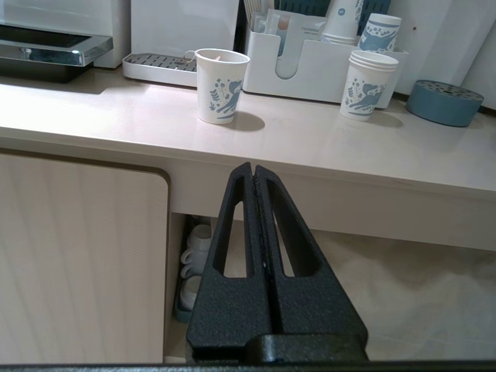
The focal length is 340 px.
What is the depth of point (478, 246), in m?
0.500
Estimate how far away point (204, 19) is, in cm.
61.5
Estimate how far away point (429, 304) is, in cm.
70.5
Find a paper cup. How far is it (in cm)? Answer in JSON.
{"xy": [220, 63], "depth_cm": 42.8}
